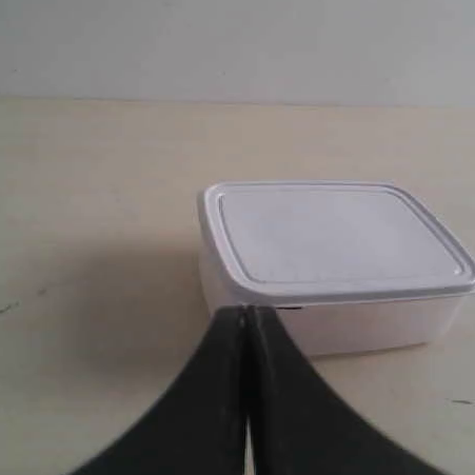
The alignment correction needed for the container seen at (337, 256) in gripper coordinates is 2.5 in to the right and 3.2 in down.
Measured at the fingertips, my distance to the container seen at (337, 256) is 9.3 in.
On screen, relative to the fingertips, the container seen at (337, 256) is higher.
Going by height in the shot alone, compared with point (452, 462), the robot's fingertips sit higher.
